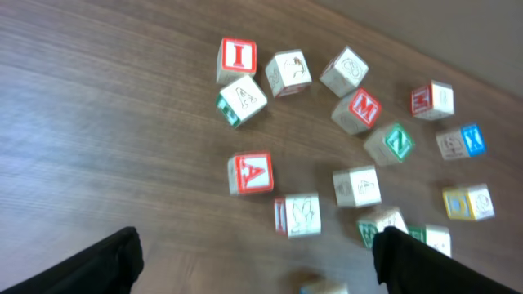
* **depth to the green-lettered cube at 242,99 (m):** 0.218
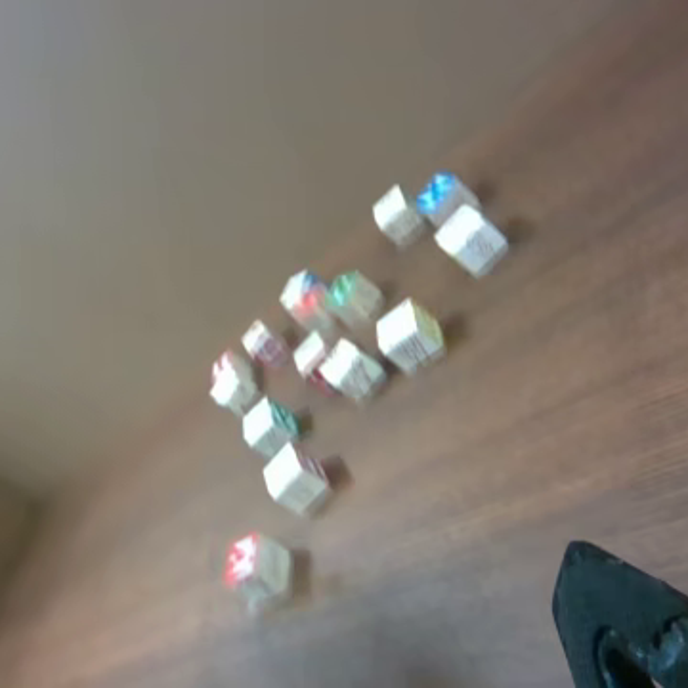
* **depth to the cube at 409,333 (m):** 0.392
